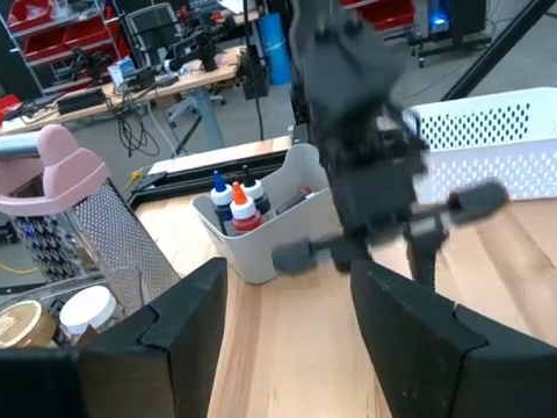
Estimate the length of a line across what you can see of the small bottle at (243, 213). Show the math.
Real span: about 4.4 cm
Edges: (233, 195), (252, 230)
Span in the image = sqrt((252 - 233)^2 + (230 - 195)^2) = 40 px
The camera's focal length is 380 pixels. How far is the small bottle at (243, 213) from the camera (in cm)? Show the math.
Distance = focal length * real span / span in the image = 380 * 4.4 / 40 = 41.8 cm
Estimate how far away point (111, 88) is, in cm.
217.2
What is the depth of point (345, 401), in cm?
30.9
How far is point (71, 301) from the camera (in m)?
0.334
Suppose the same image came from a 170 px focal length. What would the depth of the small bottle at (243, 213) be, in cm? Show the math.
Distance = focal length * real span / span in the image = 170 * 4.4 / 40 = 18.7 cm
